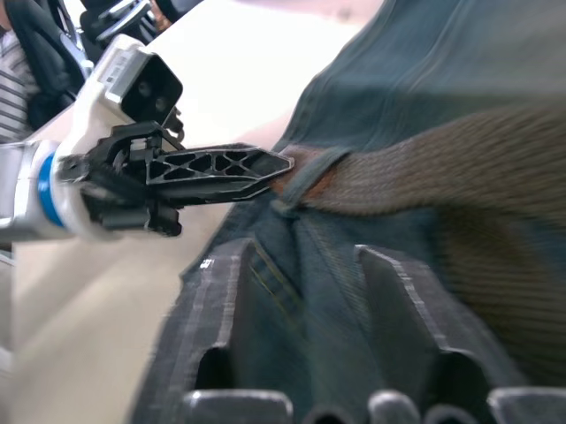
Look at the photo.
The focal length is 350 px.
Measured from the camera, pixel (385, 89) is 24.5 centimetres away.
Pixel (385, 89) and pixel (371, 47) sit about 6.3 centimetres from each other.
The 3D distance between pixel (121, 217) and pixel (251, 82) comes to 22.8 centimetres.
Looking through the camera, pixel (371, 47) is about 28.5 centimetres away.
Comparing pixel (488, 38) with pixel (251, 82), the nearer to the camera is pixel (488, 38).
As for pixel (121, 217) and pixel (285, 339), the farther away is pixel (121, 217).
